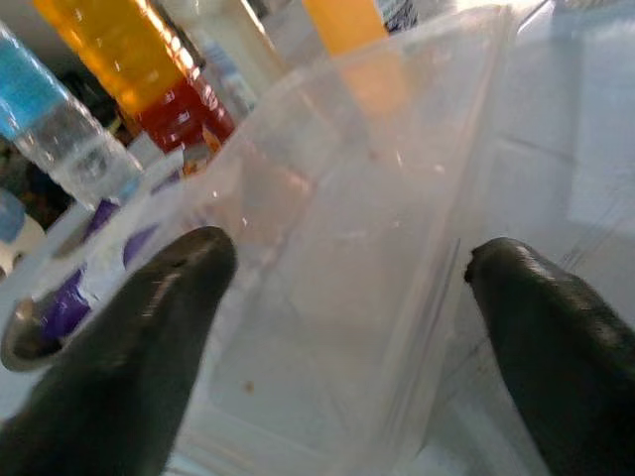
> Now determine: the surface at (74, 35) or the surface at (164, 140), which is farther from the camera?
surface at (164, 140)
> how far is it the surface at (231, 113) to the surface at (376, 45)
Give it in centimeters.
14.7
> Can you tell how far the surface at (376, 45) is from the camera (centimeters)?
20.1
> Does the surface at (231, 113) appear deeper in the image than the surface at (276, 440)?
Yes.
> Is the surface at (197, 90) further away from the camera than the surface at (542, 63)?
Yes.
